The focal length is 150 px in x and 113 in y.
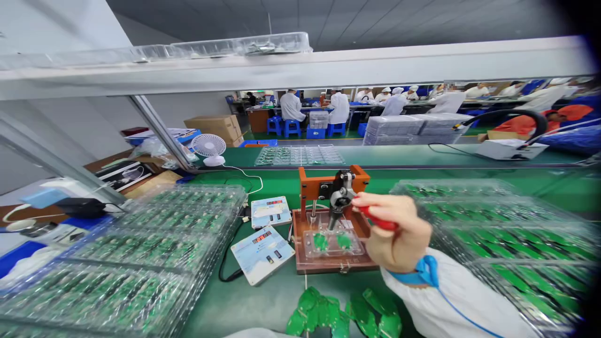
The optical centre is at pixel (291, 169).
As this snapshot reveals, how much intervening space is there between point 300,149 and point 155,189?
0.79 metres

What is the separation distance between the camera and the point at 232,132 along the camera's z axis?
82.48 inches

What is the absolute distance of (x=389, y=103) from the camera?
330.6cm

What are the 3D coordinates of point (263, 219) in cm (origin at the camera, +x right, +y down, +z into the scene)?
(-8.5, 20.1, 44.2)

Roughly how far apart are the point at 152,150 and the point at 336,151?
1.04 meters

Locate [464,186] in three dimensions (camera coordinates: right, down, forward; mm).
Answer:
(586, 82, 500)

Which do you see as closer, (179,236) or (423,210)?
(179,236)

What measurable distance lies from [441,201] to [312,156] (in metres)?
0.60

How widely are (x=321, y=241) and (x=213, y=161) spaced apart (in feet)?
2.59

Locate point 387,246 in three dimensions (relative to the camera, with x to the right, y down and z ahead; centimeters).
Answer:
(9.6, 10.4, 14.7)

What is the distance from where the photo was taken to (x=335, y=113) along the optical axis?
3188 mm

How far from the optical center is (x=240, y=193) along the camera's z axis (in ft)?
1.66

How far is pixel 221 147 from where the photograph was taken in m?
0.79

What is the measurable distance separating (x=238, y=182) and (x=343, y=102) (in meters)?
3.23

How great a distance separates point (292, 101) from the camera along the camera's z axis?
299.5 cm

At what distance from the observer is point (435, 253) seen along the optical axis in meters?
0.20

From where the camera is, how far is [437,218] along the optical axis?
386mm

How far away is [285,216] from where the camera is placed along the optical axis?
448mm

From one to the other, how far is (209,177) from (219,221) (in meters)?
0.53
